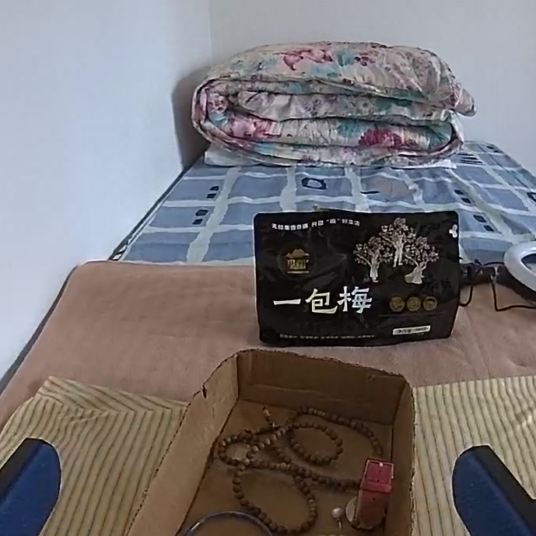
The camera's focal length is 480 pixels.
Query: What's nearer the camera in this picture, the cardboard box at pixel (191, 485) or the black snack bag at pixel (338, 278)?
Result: the cardboard box
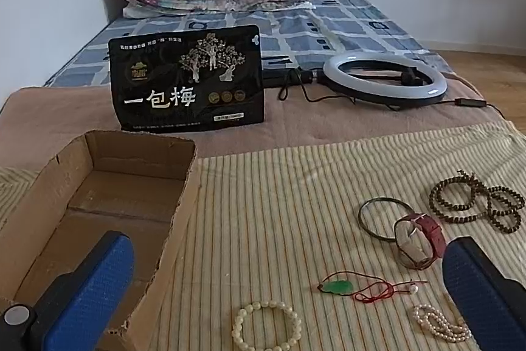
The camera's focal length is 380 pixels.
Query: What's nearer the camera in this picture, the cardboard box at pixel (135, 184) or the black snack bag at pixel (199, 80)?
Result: the cardboard box
